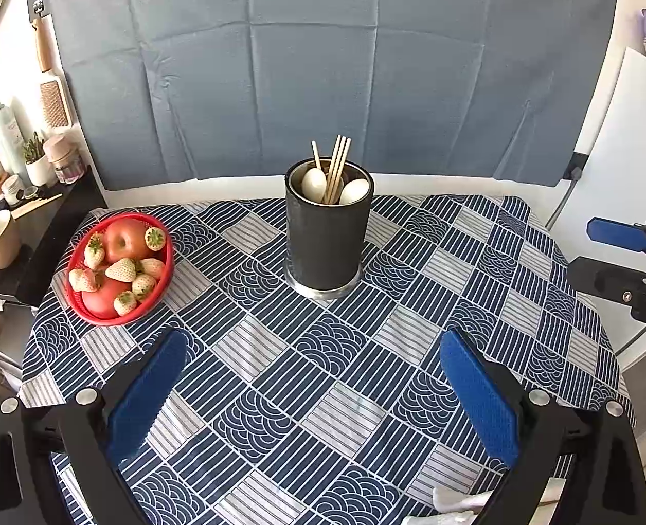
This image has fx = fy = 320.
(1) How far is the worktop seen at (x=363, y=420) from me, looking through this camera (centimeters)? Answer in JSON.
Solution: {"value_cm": 33.7}
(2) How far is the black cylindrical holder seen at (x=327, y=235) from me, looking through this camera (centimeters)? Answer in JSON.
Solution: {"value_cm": 36.3}
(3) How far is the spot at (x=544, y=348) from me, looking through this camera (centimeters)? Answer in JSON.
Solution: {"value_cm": 39.8}
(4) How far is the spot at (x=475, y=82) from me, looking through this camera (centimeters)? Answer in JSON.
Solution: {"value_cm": 48.0}
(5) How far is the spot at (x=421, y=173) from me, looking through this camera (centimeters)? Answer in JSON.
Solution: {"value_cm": 64.7}
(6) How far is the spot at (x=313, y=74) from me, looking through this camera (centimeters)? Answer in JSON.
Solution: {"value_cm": 46.3}
